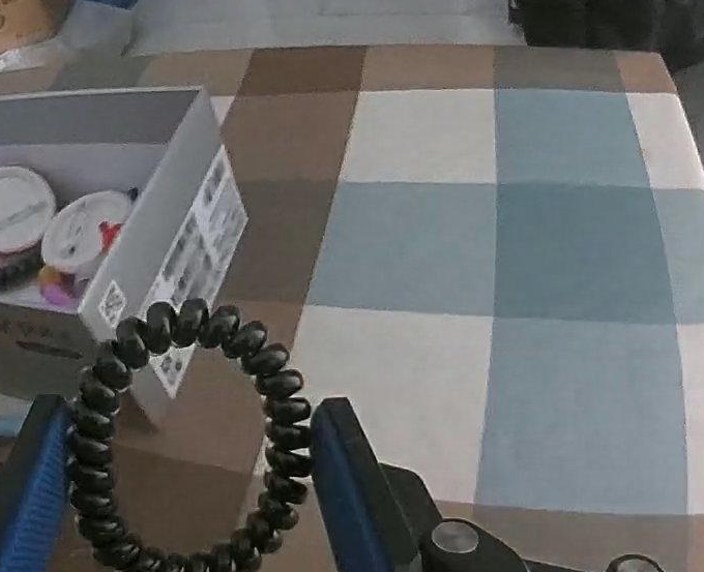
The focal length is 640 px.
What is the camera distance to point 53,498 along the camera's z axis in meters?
0.09

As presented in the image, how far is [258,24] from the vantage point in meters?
1.19

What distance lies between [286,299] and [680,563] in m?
0.15

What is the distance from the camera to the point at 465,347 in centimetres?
19.9

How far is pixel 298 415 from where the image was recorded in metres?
0.11

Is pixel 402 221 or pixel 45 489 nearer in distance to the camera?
pixel 45 489

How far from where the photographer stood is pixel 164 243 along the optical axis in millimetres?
182

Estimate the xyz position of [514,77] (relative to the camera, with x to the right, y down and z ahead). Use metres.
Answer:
(0.079, -0.095, 0.283)

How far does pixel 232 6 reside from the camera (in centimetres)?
125.0

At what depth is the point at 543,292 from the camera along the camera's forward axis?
208 mm

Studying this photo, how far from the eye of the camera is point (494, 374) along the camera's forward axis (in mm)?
192

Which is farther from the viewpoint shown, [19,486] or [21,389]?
[21,389]

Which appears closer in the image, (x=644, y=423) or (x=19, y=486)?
(x=19, y=486)

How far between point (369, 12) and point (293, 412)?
1185mm

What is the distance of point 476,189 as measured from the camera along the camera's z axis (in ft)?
0.79

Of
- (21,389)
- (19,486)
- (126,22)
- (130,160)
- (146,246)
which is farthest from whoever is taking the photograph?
(126,22)

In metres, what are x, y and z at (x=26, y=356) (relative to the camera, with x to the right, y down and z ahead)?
(-0.095, 0.022, 0.170)

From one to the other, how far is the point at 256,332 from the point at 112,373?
1.05 inches

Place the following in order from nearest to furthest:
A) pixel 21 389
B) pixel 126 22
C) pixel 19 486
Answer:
pixel 19 486
pixel 21 389
pixel 126 22

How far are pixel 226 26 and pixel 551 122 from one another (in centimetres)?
108.9

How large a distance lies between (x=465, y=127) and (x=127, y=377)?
0.654ft

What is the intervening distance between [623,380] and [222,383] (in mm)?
127

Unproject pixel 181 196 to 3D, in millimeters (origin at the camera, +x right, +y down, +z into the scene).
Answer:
(-52, -28, 190)
